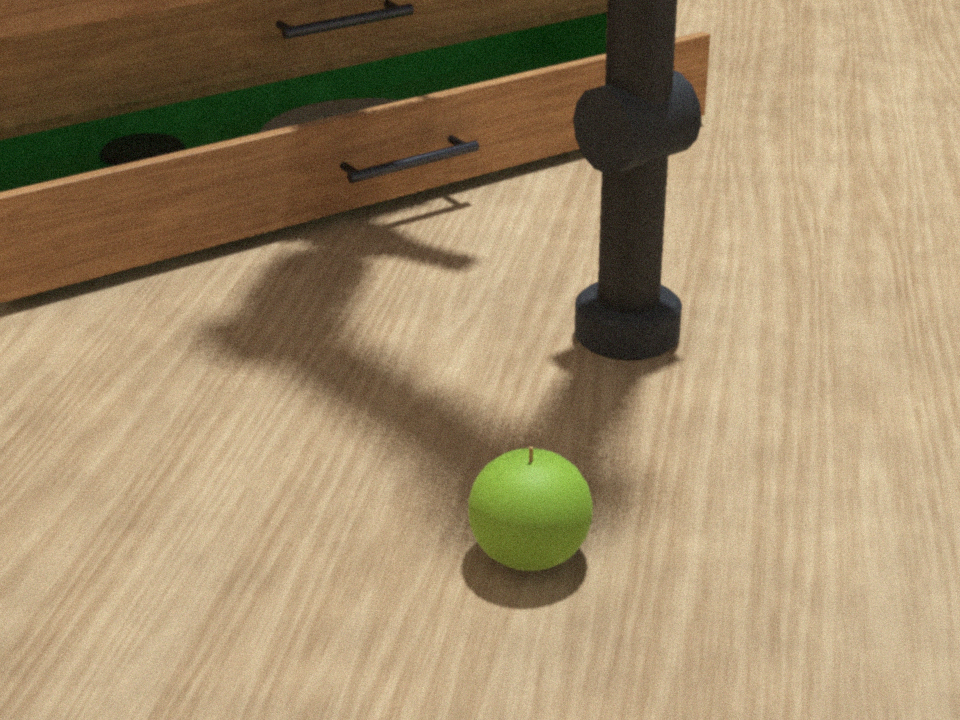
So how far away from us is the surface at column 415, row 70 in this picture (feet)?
That's 5.6 feet.

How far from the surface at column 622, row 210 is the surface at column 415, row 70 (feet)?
About 2.2 feet apart.

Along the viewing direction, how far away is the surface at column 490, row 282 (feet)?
4.1 feet from the camera.

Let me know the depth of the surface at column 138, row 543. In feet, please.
That's 3.1 feet.

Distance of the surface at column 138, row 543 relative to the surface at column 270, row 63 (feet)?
Around 2.0 feet.

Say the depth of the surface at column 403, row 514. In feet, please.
The surface at column 403, row 514 sits about 3.2 feet away.

